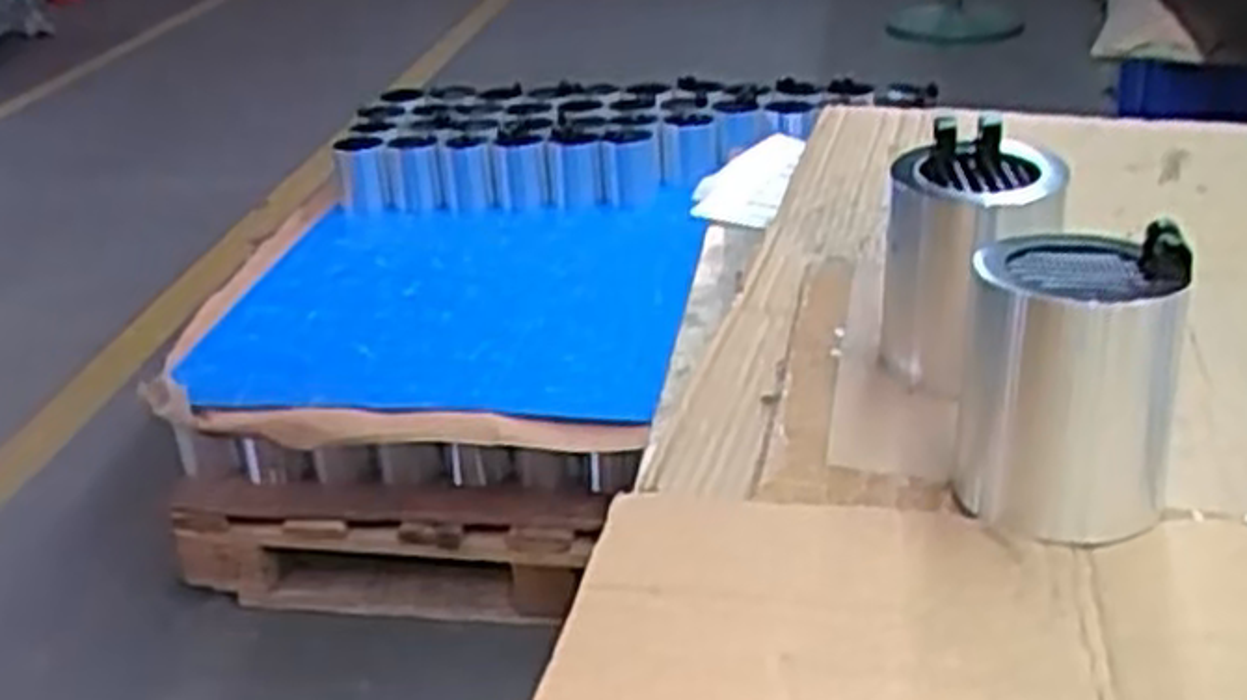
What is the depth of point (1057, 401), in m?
0.532
